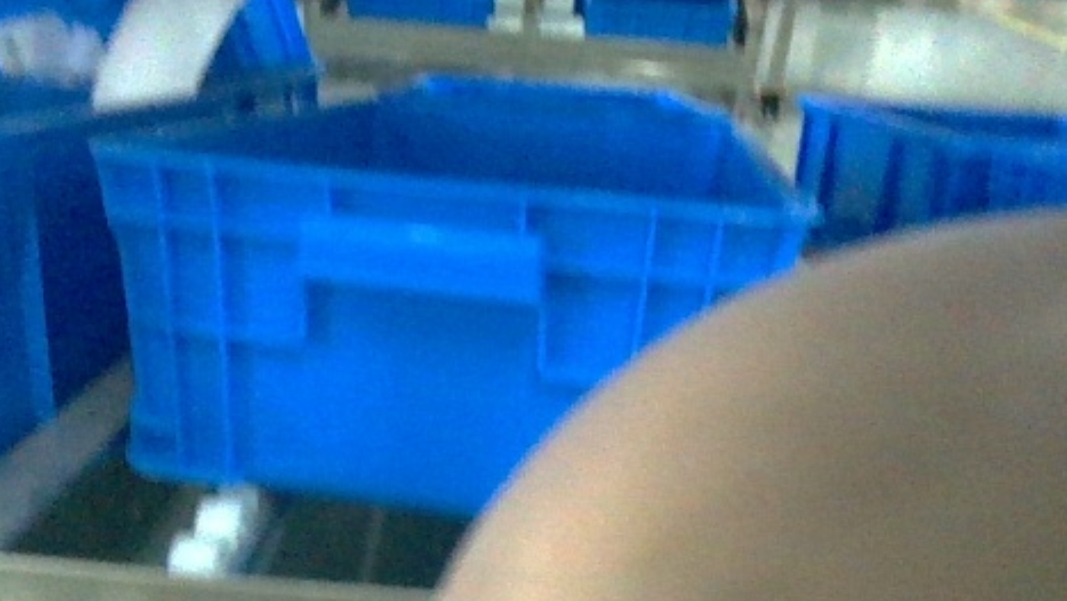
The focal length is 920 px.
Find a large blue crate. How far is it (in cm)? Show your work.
Location: (380, 289)
Edges: (132, 335), (795, 256)
Apparent size = √((795 − 132)² + (335 − 256)²) = 668 px
Actual size ≈ 30.5 cm
Depth = focal length × actual size ÷ apparent size = 920 × 30.5 ÷ 668 = 42.0 cm
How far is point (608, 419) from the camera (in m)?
0.085
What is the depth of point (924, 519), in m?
0.061
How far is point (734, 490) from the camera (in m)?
0.069
